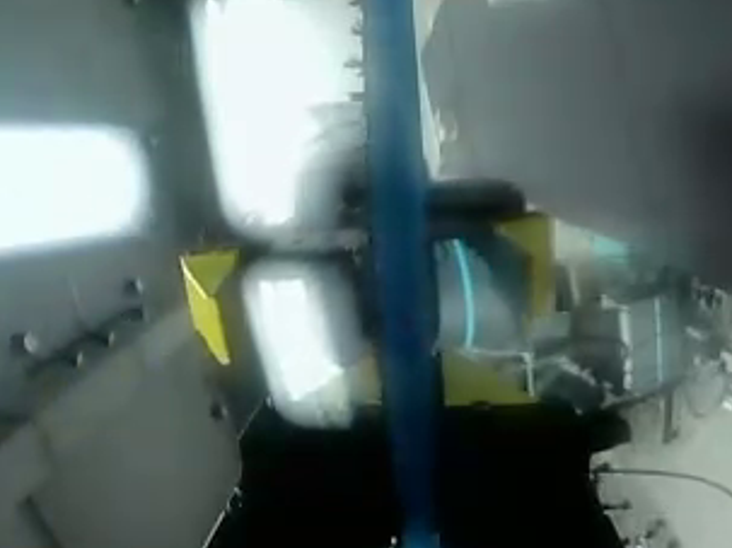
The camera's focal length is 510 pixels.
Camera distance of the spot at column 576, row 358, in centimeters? Around 200.2 cm
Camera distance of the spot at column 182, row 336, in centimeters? Around 431.6 cm
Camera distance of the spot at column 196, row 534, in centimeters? Around 422.3 cm
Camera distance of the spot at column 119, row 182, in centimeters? Around 399.4 cm
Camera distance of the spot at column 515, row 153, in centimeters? Around 113.5 cm
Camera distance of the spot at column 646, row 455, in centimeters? Around 243.3 cm
